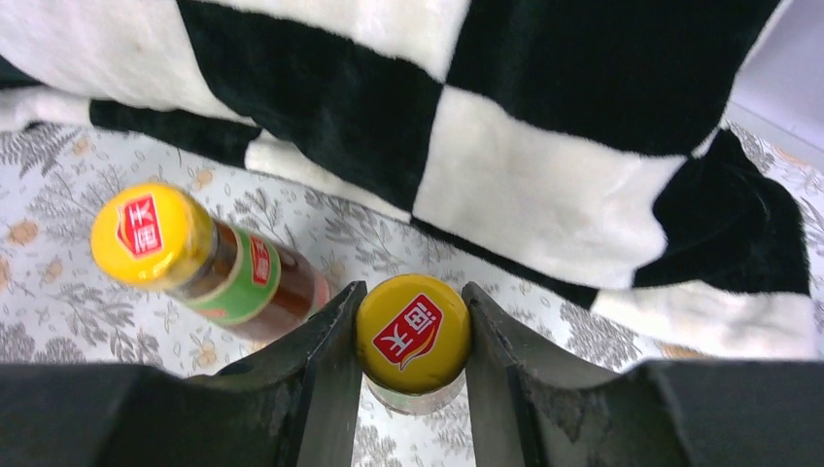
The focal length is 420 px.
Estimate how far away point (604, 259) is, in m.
0.246
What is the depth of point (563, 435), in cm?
5.2
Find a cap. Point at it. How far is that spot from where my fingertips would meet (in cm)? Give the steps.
Where the fingertips would meet: at (413, 290), depth ≈ 14.9 cm
Cap: at (413, 333), depth ≈ 11.1 cm
Forward = object depth - fingertip depth = 11.1 - 14.9 = -3.8 cm
Right of the fingertips ≈ 0.0 cm
Down from the fingertips ≈ 0.7 cm
Distance = √(forward² + right² + down²) = √((-3.8)² + 0.0² + 0.7²) = 3.9 cm
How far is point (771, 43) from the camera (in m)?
0.308
